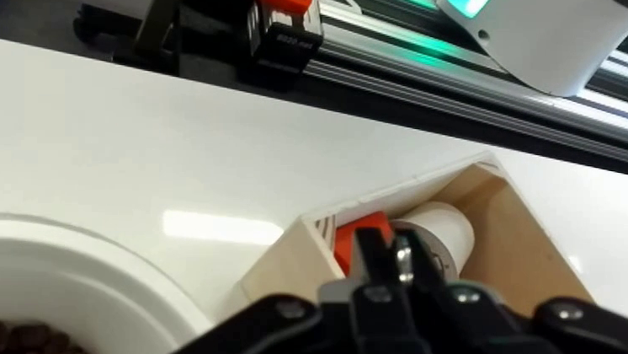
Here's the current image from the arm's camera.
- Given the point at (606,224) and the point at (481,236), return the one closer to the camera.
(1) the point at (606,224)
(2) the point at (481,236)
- (2) the point at (481,236)
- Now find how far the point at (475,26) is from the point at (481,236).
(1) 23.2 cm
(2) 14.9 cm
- (1) 23.2 cm
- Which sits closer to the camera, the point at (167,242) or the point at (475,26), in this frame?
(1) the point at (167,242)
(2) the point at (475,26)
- (1) the point at (167,242)
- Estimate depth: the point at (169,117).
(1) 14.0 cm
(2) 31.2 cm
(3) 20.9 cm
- (2) 31.2 cm
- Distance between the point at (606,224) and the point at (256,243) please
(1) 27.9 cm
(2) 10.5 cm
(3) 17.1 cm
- (1) 27.9 cm
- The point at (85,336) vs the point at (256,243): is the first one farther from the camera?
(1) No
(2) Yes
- (1) No
